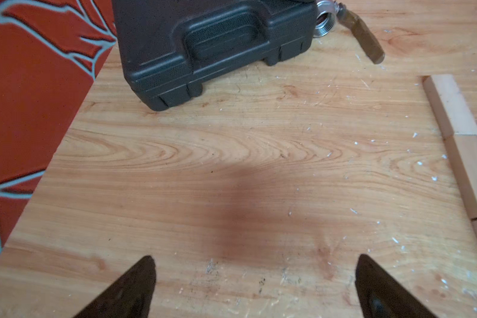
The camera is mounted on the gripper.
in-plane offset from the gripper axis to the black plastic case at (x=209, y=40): 0.05 metres left / 0.09 metres up
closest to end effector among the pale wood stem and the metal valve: The pale wood stem
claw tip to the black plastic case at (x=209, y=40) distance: 0.23 metres
